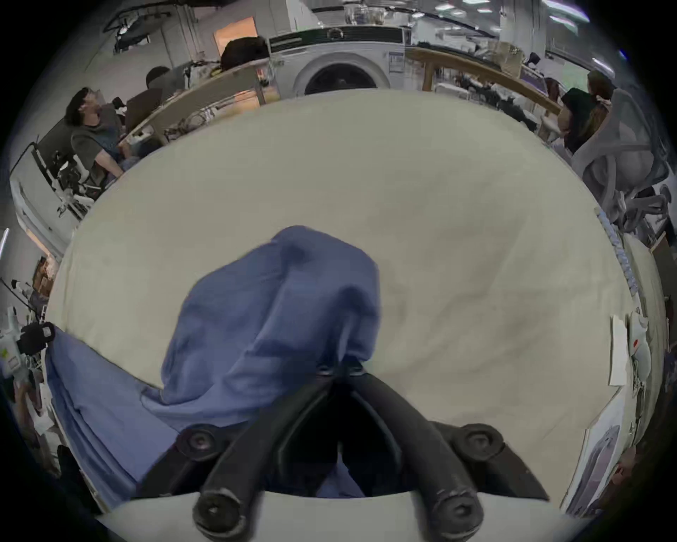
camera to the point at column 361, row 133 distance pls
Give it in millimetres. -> I'd estimate 261 mm.
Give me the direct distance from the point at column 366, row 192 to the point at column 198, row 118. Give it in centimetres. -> I'd say 175.7 cm.
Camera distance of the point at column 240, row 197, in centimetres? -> The depth is 20.1 cm.
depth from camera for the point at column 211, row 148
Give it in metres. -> The point at column 211, row 148 sits about 0.324 m away.
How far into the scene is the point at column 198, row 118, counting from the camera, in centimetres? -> Somewhere near 99.0 cm.
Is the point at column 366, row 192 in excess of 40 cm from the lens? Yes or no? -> no
